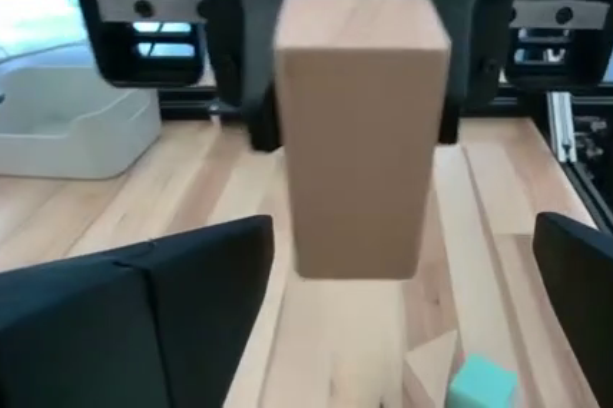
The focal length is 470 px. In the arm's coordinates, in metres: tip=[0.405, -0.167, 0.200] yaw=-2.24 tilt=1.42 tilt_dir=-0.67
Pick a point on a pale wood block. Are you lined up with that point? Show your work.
Pale wood block: at (361, 40)
Where the gripper would land, going straight down: (404, 236)
Offset right in the image ≈ -0.010 m
Offset up in the image ≈ -0.002 m
Image right, in the arm's axes = (cos(yaw), sin(yaw)) = (cos(-2.24), sin(-2.24)) = (-0.620, -0.784)
Image up, in the arm's axes = (-sin(yaw), cos(yaw)) = (0.784, -0.620)
Move = offset right × image right + offset up × image up = -0.010 × (-0.620, -0.784) + (-0.002) × (0.784, -0.620) = (0.005, 0.009) m
New position = tip + move = (0.405, -0.167) + (0.005, 0.009) = (0.410, -0.158) m
Distance to move = √(0.005² + 0.009²) = 0.010 m
Lined up (within 0.02 m)? 0.010 < 0.02, so yes
